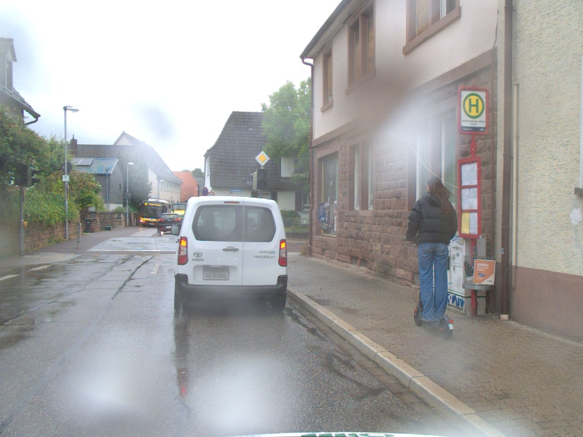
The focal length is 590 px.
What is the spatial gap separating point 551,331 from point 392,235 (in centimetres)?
554

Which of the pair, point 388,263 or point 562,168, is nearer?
point 562,168

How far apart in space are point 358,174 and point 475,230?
7787mm

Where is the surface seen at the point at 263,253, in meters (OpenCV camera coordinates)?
(-0.42, 0.51, 8.98)

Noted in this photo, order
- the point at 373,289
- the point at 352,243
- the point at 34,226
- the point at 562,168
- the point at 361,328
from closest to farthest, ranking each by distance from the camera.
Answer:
the point at 562,168 → the point at 361,328 → the point at 373,289 → the point at 352,243 → the point at 34,226

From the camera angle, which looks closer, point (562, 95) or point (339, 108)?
point (562, 95)

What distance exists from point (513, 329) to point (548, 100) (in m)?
2.72

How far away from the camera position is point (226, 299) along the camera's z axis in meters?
8.79

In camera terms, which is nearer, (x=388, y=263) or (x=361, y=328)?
(x=361, y=328)

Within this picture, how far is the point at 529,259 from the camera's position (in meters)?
7.46

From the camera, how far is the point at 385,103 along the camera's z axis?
42.3 feet

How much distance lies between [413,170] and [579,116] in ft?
16.7

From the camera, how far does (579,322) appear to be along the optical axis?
6467 mm

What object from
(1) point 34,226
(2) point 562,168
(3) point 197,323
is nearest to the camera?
(2) point 562,168

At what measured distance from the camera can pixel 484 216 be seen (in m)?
7.81

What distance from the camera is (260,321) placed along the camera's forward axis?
29.2 feet

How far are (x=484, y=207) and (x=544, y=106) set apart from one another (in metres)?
1.47

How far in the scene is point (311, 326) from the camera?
855 centimetres

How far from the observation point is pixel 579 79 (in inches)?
257

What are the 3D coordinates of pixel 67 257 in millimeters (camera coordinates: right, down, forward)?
(-8065, 1330, 21638)

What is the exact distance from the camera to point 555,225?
273 inches

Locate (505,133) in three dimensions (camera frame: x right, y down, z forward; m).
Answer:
(2.97, -1.13, 8.04)

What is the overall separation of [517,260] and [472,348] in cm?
176
